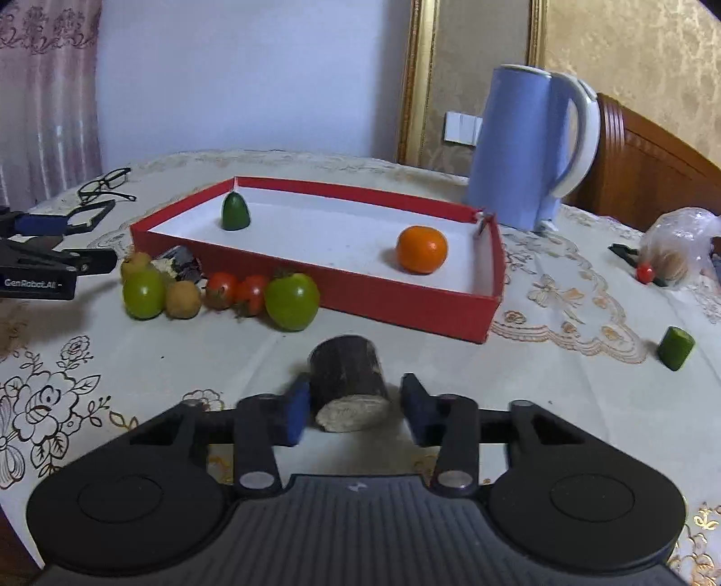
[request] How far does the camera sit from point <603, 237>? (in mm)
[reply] 459 millimetres
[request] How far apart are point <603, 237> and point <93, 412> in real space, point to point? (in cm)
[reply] 67.7 centimetres
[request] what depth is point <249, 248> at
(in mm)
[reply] 300 millimetres
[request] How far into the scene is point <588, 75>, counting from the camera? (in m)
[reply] 0.716 metres
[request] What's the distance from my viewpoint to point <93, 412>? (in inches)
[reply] 5.3 inches
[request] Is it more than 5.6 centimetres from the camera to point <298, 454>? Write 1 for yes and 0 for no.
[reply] 1
